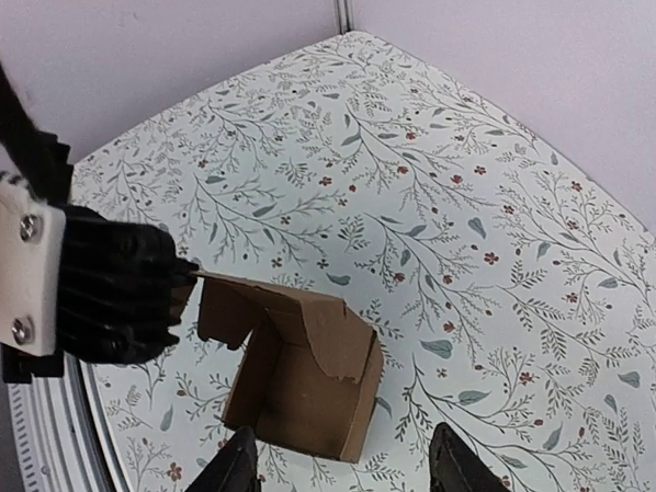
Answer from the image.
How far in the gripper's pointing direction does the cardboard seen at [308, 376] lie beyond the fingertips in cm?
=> 20.6 cm
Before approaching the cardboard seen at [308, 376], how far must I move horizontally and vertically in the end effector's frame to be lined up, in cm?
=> 2.9 cm left / 17.2 cm down
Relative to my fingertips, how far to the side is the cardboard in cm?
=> 2.9 cm left
